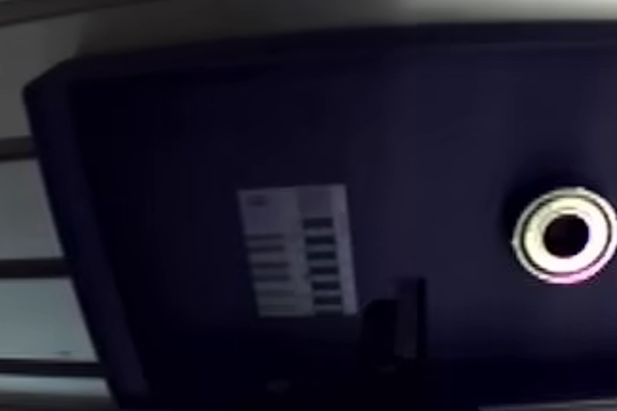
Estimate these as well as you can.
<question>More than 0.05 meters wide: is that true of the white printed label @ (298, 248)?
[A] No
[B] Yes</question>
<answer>[A] No</answer>
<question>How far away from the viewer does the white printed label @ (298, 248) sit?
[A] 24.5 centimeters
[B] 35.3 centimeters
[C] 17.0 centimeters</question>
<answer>[A] 24.5 centimeters</answer>
